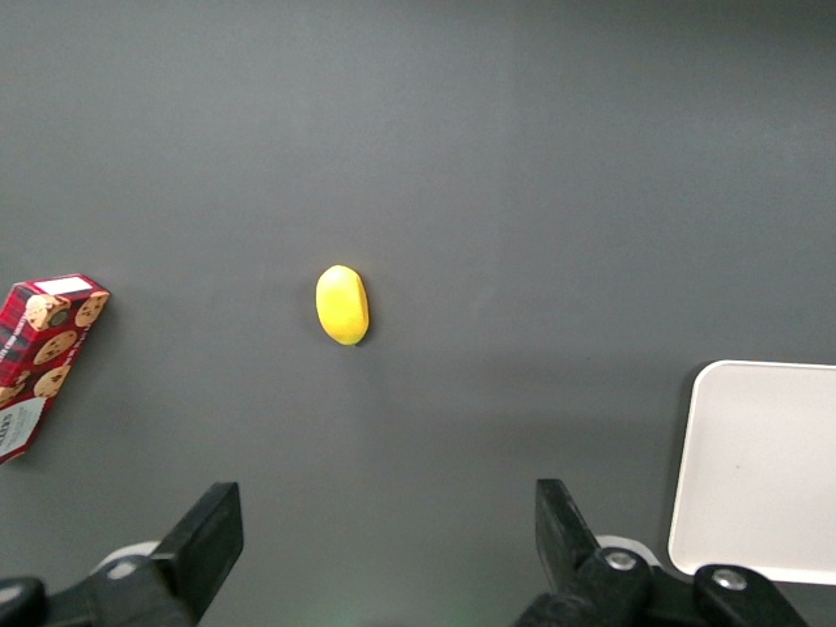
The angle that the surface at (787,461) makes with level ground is 0 degrees.
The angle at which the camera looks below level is 80 degrees.
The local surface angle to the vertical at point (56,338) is 4 degrees.
